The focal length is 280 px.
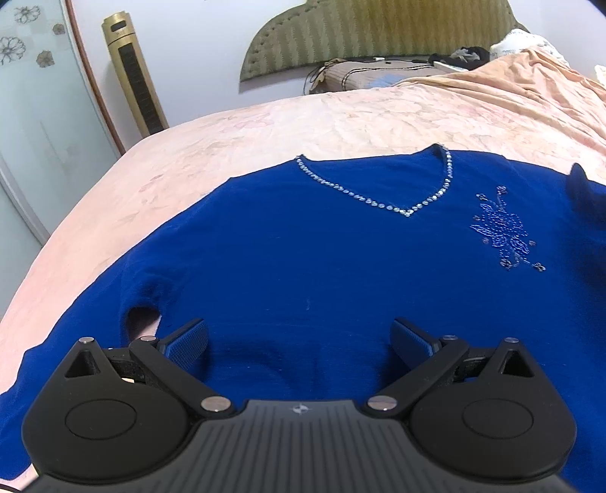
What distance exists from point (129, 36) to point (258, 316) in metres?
1.289

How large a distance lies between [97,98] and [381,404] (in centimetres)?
166.8

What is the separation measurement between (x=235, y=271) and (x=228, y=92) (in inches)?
52.47

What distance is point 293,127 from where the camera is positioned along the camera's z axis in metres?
0.454

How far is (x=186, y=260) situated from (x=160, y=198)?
0.574 feet

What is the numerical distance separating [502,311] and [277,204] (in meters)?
0.216

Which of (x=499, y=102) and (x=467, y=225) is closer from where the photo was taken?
(x=467, y=225)

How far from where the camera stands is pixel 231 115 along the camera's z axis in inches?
23.36

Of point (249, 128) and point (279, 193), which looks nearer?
point (279, 193)

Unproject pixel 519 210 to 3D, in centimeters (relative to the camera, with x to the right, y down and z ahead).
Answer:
(20.8, -3.9, 20.7)

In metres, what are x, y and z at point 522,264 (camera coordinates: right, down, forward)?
(0.176, 0.010, 0.174)

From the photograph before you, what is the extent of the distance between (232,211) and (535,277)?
28.2 cm

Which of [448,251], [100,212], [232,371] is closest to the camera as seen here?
[232,371]

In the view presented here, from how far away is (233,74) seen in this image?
117.4 centimetres

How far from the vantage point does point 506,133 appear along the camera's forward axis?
0.336 metres

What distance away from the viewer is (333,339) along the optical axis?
6.59 inches

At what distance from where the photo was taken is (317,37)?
1078 mm

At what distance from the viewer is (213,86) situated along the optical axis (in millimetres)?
1197

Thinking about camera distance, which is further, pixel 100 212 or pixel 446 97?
pixel 446 97

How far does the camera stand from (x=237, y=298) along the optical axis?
0.203 m

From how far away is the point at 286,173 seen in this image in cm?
31.6

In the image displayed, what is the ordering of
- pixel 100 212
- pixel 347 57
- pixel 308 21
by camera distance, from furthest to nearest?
pixel 347 57, pixel 308 21, pixel 100 212

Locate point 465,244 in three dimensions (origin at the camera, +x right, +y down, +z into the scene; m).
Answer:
(0.131, -0.006, 0.198)
